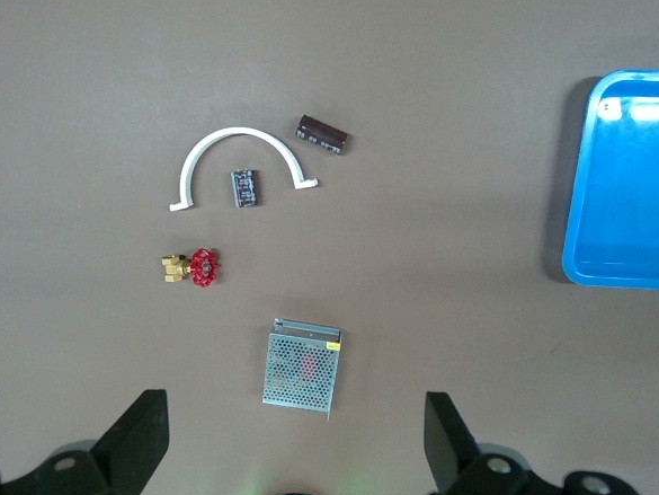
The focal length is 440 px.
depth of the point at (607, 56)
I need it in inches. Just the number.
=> 21.1
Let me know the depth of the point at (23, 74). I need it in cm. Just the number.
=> 57.5
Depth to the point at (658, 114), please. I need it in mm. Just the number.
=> 544
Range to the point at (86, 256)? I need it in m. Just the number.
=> 0.627
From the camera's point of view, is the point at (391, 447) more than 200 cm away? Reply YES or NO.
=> NO
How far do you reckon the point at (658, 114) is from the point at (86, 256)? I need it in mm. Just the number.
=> 787
